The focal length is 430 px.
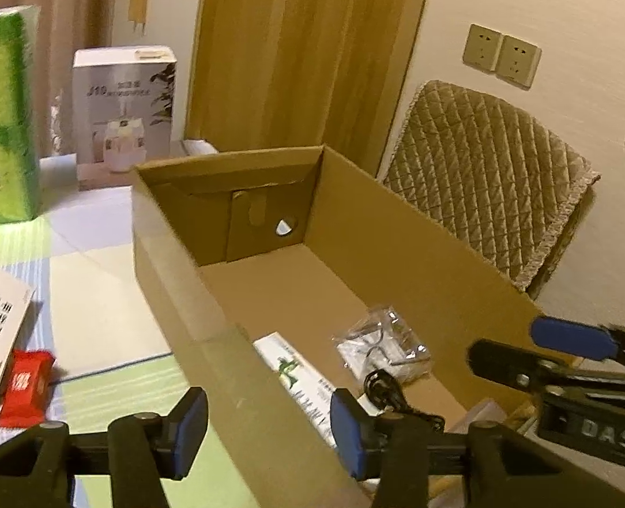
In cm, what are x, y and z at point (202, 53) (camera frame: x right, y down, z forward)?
(-17.4, -33.7, 64.5)

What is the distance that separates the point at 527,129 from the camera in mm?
666

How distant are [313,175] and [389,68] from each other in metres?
0.56

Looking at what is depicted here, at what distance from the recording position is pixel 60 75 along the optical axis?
113.0cm

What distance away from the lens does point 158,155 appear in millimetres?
557

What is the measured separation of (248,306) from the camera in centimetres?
41.6

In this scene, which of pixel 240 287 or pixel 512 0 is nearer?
pixel 240 287

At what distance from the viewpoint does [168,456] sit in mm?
89

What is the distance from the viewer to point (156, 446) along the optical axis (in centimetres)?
9.0

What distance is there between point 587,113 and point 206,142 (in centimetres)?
67.7

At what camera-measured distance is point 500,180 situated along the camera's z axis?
71.6cm

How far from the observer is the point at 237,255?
46.6 centimetres

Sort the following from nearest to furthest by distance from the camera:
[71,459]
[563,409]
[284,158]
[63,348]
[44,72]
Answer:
[71,459], [563,409], [63,348], [284,158], [44,72]

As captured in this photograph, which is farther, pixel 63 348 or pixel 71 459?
pixel 63 348

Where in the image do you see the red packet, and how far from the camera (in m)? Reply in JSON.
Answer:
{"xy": [27, 387], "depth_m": 0.256}

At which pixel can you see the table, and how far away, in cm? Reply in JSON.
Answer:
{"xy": [95, 283], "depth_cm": 39.4}

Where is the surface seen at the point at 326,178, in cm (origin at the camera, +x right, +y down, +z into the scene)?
(1.6, -8.2, 46.2)

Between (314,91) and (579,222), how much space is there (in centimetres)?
55.8

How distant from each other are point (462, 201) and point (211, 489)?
0.69 m
